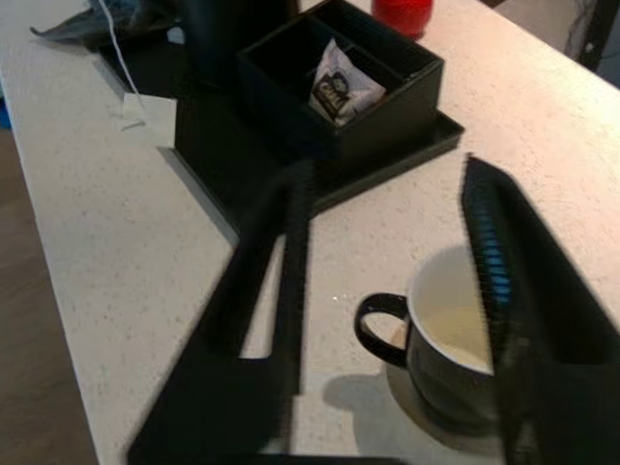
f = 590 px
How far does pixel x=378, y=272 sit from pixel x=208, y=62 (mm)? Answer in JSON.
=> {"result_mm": 304}
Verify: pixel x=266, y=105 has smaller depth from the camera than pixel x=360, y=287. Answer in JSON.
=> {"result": false}
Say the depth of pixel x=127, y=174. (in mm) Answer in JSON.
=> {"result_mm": 545}
